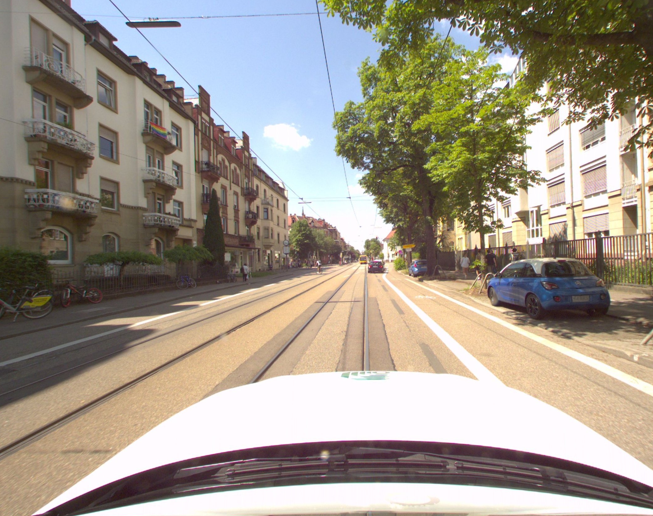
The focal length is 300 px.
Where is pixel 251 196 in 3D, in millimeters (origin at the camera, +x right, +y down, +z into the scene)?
(-10498, -8717, 45156)

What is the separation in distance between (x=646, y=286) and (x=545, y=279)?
534 cm

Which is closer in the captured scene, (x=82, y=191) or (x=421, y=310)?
(x=421, y=310)

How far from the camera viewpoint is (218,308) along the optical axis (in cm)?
1099

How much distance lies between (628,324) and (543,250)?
9735mm

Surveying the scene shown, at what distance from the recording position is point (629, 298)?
26.4 ft

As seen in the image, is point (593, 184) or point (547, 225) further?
point (547, 225)

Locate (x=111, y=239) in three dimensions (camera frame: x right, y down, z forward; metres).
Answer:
(-14.83, -1.27, 23.12)

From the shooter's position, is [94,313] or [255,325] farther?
[94,313]

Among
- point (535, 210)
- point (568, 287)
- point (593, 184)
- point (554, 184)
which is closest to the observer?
point (568, 287)

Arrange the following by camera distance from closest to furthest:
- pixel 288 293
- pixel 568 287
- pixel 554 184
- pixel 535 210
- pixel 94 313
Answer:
pixel 568 287 < pixel 94 313 < pixel 288 293 < pixel 554 184 < pixel 535 210

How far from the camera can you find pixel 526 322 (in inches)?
260

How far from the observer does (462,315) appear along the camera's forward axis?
25.1 ft

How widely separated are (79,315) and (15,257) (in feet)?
8.99

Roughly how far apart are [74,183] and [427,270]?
22.5 meters

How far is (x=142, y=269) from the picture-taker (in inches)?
825

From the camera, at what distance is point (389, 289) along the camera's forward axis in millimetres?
14848

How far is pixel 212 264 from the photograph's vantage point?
24.8 m

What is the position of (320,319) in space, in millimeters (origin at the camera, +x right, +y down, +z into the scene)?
(-103, 1567, 7902)

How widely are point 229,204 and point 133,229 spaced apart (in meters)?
16.7

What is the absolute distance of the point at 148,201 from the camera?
25.7 meters

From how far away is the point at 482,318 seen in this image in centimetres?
714

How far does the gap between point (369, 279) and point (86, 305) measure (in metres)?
15.9
